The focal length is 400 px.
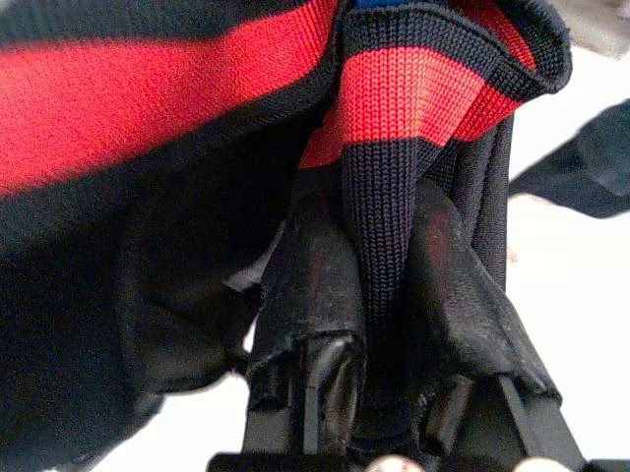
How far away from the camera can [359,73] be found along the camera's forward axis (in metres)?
0.06

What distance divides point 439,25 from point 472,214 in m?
0.05

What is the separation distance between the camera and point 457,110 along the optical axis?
0.07 meters

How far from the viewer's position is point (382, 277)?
0.07 metres

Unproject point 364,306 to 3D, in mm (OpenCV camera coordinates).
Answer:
(8, 12, 66)

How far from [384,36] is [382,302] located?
42 mm

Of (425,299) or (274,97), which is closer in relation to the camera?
(425,299)

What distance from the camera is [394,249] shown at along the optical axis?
0.06 m

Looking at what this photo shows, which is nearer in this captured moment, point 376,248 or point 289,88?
point 376,248

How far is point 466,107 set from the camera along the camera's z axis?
72 mm

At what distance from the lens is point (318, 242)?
63 mm

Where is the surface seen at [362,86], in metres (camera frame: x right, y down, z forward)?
(0.008, -0.023, 0.063)

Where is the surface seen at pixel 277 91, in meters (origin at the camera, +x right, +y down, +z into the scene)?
(-0.008, -0.030, 0.084)

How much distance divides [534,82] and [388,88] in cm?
3.1

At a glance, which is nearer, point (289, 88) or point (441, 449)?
point (441, 449)

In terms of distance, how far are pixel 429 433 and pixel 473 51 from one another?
6.2 centimetres

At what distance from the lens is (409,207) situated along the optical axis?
0.06 m

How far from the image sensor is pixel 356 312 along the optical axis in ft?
0.18

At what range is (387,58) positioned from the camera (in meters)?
0.06
